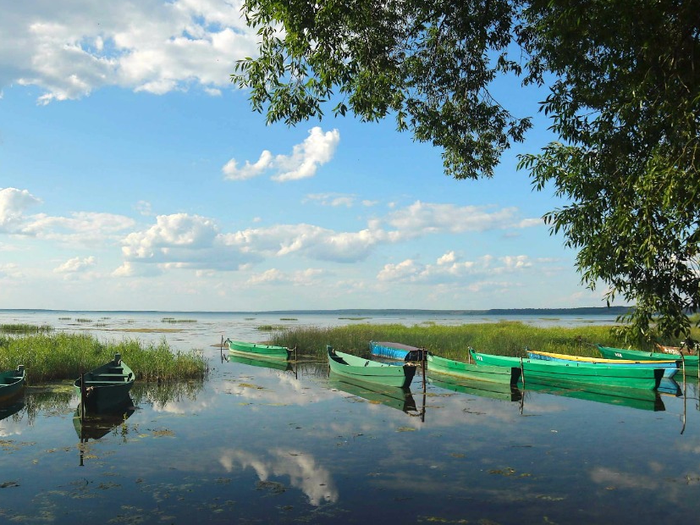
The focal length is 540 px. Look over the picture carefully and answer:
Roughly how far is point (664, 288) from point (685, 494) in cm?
637

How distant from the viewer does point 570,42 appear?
813cm

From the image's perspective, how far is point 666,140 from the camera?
739cm

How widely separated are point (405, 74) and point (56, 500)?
35.1 feet

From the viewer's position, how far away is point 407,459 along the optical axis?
13.1 m

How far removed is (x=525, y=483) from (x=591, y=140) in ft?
23.6

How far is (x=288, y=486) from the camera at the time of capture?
35.9 ft

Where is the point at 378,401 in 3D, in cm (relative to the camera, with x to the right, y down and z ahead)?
(107, 540, 2095)

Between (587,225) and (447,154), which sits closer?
(587,225)

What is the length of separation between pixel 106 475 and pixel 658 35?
486 inches

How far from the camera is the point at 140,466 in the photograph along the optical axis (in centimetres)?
1184

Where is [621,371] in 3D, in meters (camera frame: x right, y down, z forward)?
(11.45, 4.63, 23.71)

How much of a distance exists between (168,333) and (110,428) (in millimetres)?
55582

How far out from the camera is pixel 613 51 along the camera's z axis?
7.52 m

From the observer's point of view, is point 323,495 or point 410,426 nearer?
point 323,495

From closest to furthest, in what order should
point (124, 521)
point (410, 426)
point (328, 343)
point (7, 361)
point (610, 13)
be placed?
point (610, 13) < point (124, 521) < point (410, 426) < point (7, 361) < point (328, 343)

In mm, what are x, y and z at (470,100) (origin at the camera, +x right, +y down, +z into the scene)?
(2562, -3491, 11881)

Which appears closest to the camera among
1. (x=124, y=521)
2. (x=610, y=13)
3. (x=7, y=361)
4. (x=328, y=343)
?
(x=610, y=13)

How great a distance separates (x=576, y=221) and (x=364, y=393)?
16.3m

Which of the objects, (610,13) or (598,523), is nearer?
(610,13)

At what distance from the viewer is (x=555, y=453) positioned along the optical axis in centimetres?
1388

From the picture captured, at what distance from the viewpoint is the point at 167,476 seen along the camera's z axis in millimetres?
11289

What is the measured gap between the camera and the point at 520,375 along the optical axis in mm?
26395
